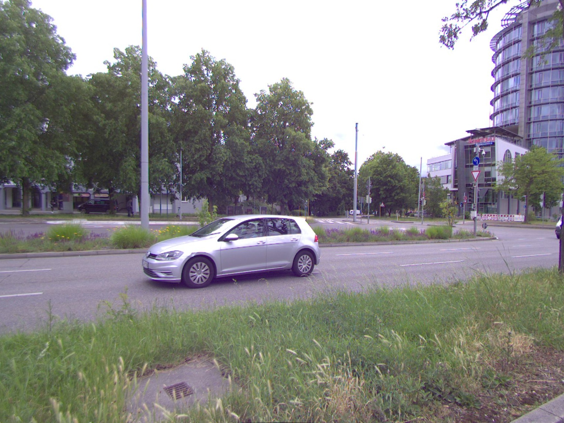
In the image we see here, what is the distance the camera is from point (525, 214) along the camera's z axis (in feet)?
170

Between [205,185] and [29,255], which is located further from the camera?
[205,185]

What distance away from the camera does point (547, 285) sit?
17.0 ft

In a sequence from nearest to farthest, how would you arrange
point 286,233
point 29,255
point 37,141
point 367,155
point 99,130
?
point 286,233 < point 29,255 < point 37,141 < point 99,130 < point 367,155

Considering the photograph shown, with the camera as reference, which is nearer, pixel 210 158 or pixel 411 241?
pixel 411 241

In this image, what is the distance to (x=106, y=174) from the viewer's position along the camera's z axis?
30.6 m

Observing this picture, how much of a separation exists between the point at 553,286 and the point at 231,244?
5.57 metres

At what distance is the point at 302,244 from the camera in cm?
835

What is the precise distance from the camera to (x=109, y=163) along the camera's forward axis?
3138cm

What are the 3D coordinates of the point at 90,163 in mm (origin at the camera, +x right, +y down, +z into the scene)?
(-16579, -4030, 30012)

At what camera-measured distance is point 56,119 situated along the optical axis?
25764 millimetres

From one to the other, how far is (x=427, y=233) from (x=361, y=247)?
8553 mm

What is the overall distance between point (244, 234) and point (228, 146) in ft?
84.0

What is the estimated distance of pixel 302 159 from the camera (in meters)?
34.7

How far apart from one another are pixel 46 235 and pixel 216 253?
881 cm

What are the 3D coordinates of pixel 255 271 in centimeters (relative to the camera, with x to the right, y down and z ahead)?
(-64, 140, 836)

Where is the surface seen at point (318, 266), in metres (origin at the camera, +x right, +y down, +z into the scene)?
(0.92, 1.32, 8.61)

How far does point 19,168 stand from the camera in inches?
934

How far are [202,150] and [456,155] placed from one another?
54482mm

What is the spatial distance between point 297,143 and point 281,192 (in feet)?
18.0

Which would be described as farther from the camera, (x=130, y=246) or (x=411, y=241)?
(x=411, y=241)

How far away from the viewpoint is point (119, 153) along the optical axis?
107 ft

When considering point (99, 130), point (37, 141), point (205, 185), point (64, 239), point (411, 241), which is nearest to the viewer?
point (64, 239)
